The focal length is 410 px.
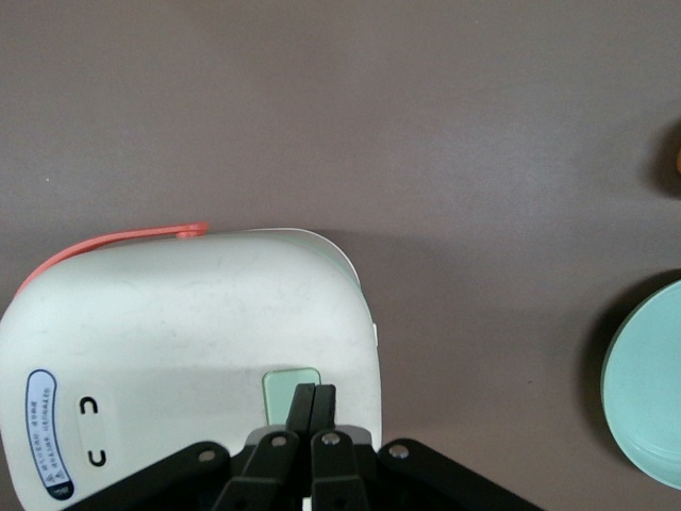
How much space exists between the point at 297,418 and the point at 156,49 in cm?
34.2

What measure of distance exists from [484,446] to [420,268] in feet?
0.583

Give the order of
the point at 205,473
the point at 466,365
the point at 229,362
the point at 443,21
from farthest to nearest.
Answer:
the point at 466,365 → the point at 443,21 → the point at 229,362 → the point at 205,473

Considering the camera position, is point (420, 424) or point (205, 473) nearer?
point (205, 473)

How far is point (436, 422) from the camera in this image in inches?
14.77

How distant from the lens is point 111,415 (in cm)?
18.5

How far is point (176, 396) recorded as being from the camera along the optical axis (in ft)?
0.602

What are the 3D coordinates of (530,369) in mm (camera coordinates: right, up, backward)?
(167, -103, -369)

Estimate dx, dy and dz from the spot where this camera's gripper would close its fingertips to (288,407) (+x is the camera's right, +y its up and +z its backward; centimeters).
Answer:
(-1.6, -1.5, -2.9)

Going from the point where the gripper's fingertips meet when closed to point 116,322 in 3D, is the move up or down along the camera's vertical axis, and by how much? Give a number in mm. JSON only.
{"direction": "up", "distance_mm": 24}

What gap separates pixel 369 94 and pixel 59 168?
276 millimetres

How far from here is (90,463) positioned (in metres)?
0.189

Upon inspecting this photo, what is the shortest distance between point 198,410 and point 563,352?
0.320 metres

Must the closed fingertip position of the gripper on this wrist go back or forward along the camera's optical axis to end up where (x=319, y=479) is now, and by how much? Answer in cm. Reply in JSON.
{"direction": "back", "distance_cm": 6.8}

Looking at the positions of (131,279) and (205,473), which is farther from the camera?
(131,279)

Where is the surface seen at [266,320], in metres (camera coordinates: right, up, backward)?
(-0.035, -0.028, -0.181)

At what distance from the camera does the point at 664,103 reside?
1.124 ft

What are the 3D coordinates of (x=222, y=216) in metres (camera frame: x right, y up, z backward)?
(-0.106, 0.035, -0.357)

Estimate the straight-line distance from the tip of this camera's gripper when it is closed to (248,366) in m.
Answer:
0.043

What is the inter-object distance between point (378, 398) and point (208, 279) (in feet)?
0.325

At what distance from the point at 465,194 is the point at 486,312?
106 mm

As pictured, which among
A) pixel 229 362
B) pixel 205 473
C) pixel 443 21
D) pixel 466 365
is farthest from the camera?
pixel 466 365

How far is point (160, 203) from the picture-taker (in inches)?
14.01

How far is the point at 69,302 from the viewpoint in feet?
0.602

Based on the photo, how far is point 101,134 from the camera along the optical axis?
1.146 feet

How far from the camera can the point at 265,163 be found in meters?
0.351

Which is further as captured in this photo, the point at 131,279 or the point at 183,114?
the point at 183,114
